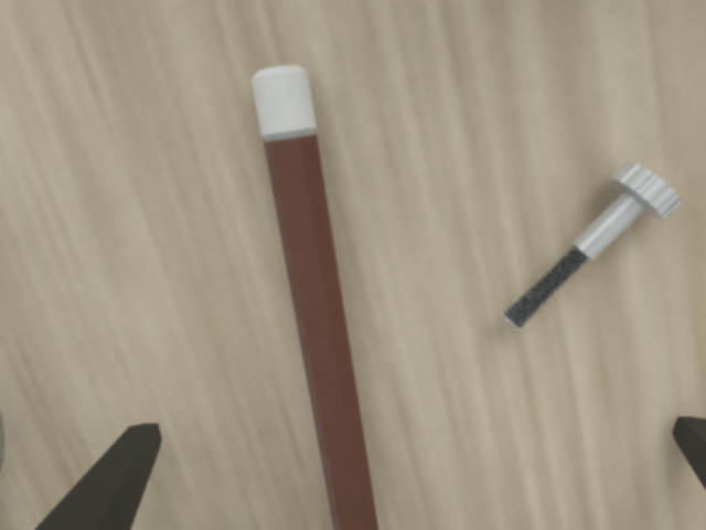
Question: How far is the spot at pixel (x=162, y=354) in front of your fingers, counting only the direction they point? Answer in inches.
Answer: around 0.4 inches

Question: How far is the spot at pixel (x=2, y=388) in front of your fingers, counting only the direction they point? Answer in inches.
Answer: around 0.4 inches

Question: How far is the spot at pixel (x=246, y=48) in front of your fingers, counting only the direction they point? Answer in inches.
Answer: around 0.8 inches

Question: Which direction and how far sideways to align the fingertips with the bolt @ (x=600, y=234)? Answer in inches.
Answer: 1.0 inches to the right

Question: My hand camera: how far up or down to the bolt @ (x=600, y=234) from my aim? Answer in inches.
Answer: 1.4 inches up

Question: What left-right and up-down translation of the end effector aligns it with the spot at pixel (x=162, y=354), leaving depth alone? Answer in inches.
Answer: 1.8 inches to the left, 0.3 inches up

